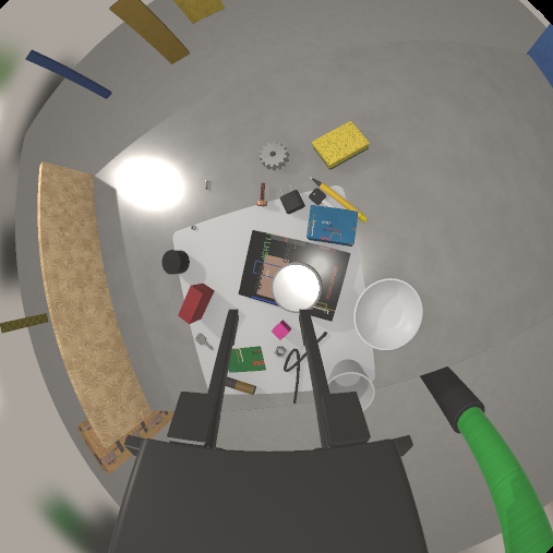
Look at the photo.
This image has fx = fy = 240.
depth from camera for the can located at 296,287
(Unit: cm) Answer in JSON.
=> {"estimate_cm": 39.3}
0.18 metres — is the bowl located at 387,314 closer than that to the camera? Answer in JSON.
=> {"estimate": false}
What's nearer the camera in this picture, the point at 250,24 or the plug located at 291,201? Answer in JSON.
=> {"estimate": "plug located at 291,201"}
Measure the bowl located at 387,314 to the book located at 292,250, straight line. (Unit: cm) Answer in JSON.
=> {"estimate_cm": 20.9}
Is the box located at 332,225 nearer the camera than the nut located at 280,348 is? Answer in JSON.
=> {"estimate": true}
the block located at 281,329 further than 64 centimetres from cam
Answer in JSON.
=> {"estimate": false}
